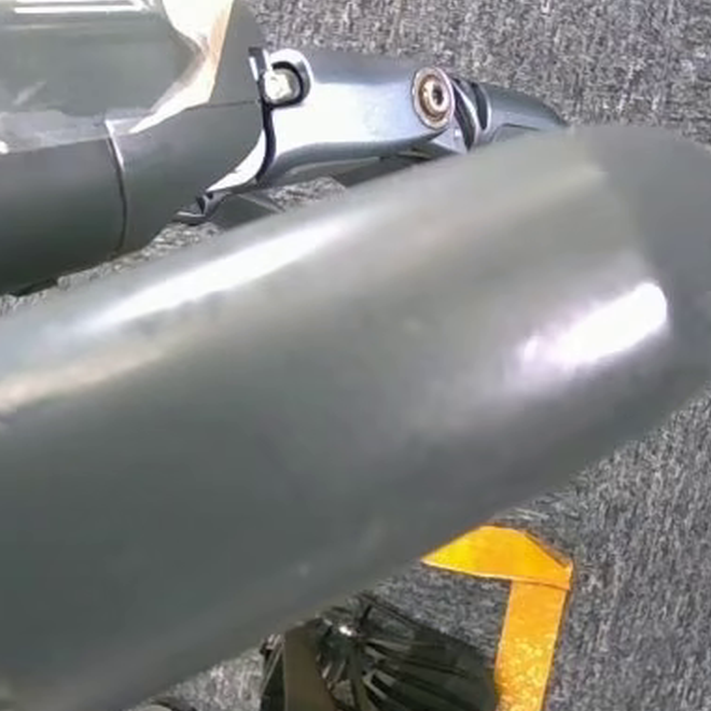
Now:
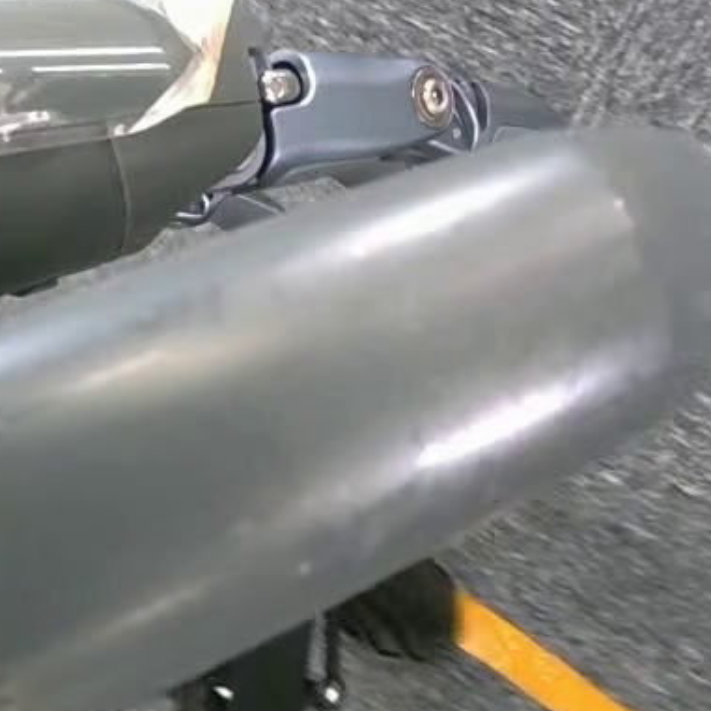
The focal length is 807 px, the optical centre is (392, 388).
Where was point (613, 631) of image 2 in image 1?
[604, 664]
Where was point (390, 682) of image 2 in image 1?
out of view
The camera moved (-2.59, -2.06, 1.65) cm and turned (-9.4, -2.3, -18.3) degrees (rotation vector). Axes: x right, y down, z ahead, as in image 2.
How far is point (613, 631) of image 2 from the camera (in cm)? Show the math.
Same point in image 1: (604, 664)
Lens distortion: small
With the camera's turn undone = (604, 664) rotated by (9.4, 2.3, 18.3) degrees = (554, 581)
Shift in x = 554 - 613 = -59 px
Pixels from centre = 554 - 392 = 162 px
Depth = (focal length × move right - pixels from centre × move ahead) / shift = (807 × (-2.59) - 162 × 1.65) / (-59) = (-2090.13 - 267.3) / (-59) = -2357.43 / (-59) = 40.0 cm
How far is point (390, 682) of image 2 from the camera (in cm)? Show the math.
Same point in image 1: out of view, so can't triangulate
Depth ≈ 43.4 cm
